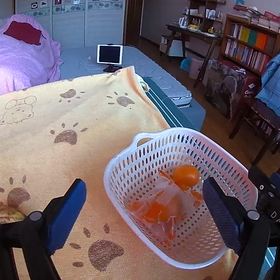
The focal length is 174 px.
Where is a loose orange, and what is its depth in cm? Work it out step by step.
Location: (185, 174)
Endpoints: (173, 183), (197, 169)
Span in the image = √((197 − 173)² + (183 − 169)²) = 28 px
True span ≈ 4.0 cm
Distance from the camera = focal length × true span ÷ span in the image = 174 × 4.0 ÷ 28 = 24.9 cm
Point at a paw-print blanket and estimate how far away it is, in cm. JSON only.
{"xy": [39, 150], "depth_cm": 27.0}
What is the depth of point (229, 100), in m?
1.667
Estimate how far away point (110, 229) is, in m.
0.200
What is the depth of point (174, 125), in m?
0.387
